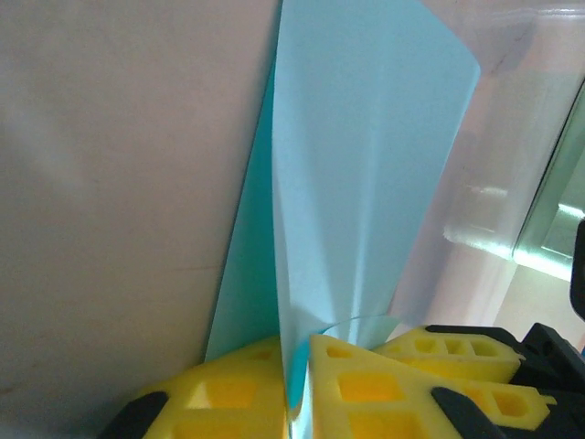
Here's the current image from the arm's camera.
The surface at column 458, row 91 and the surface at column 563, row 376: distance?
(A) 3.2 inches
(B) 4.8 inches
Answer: (B)
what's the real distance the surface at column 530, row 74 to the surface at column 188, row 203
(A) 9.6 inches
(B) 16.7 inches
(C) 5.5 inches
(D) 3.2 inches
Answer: (A)
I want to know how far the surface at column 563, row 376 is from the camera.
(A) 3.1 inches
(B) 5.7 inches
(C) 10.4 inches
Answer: (B)
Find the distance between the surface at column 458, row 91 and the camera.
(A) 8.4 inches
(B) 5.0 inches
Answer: (B)
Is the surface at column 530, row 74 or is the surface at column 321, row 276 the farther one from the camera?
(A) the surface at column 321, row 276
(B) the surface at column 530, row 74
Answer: (B)
